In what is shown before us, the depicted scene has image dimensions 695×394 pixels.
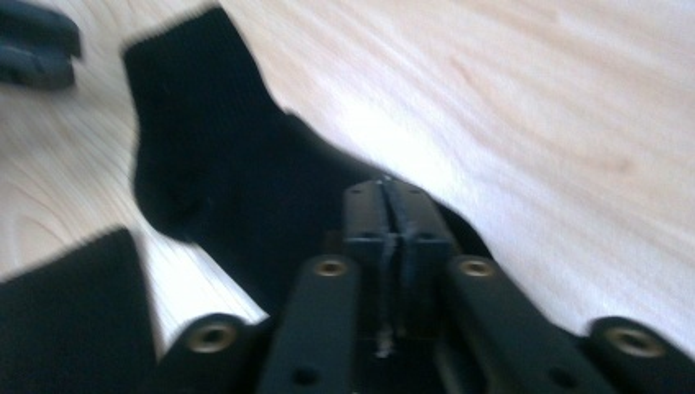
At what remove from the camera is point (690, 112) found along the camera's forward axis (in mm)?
160

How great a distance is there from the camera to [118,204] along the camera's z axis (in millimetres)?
185

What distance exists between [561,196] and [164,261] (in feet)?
0.597

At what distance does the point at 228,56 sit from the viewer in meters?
0.204

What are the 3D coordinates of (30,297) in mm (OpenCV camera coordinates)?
(-146, 47, 163)

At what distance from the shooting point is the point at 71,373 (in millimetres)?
149

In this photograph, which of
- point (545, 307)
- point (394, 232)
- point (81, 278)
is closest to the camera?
point (394, 232)

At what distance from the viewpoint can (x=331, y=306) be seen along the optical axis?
0.199 feet

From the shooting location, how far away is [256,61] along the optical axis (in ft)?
0.688

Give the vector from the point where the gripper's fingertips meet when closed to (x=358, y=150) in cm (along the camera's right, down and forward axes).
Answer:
(-0.3, -2.9, 6.5)

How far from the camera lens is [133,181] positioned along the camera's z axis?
0.186 metres

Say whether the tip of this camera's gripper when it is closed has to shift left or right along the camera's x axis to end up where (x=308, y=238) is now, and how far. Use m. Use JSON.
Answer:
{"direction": "left", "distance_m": 0.025}

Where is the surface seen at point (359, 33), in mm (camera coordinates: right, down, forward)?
(8, -96, 209)

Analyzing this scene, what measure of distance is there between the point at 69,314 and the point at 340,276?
0.156m

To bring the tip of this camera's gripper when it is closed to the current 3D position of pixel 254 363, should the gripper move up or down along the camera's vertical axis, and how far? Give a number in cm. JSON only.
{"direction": "down", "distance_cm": 2.0}

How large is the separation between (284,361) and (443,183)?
129 millimetres

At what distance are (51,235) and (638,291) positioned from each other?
26.8 cm

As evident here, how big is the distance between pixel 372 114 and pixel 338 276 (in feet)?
0.428

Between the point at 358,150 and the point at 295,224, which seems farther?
the point at 358,150

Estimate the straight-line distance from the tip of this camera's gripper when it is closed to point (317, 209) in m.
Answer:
0.051

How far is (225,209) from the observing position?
164 millimetres

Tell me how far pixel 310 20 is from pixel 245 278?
0.524 feet

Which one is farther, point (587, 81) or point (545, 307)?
point (587, 81)

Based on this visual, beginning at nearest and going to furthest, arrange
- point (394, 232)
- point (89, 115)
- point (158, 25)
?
1. point (394, 232)
2. point (89, 115)
3. point (158, 25)

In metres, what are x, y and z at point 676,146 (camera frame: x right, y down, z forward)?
(0.144, -0.022, 0.155)

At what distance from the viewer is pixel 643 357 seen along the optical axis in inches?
2.01

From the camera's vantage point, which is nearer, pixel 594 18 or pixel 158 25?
pixel 594 18
